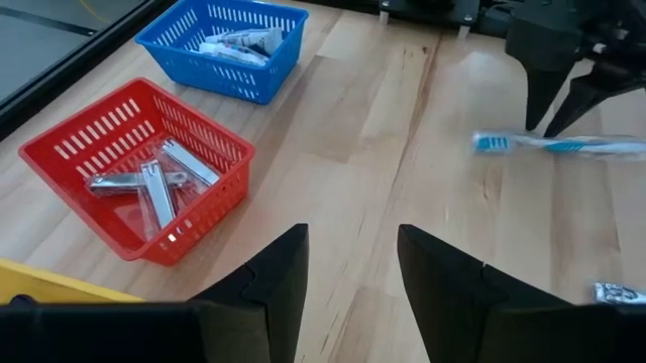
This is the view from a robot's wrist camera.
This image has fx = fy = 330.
### Going by the picture, should the blue basket at (196, 19) be shifted right or left to make it less off-centre?
right

### Laying a cloth over one half of the frame, left or right, which half leaves the part of the blue basket at (196, 19) covered?
left

